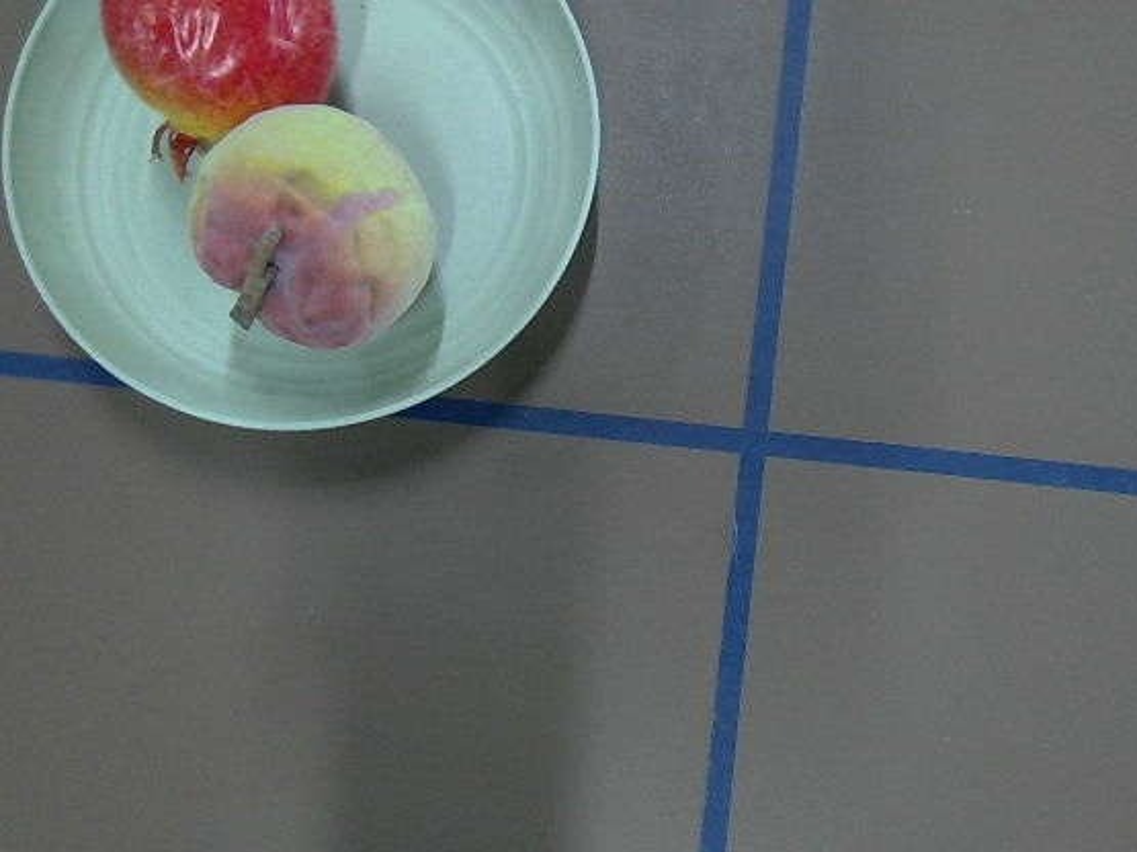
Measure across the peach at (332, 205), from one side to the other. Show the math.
True size: about 6.3 cm
Opposite edges: (267, 271), (393, 145)
Size in pixels = sqrt((393 - 267)^2 + (271 - 145)^2) = 178 px
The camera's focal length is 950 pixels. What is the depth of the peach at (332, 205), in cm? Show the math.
Depth = focal length * true size / size in pixels = 950 * 6.3 / 178 = 33.6 cm
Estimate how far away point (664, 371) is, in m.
0.394
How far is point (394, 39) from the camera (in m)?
0.397
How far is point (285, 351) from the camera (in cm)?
38.5
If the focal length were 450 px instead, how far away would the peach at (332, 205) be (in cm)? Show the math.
Depth = focal length * true size / size in pixels = 450 * 6.3 / 178 = 15.9 cm
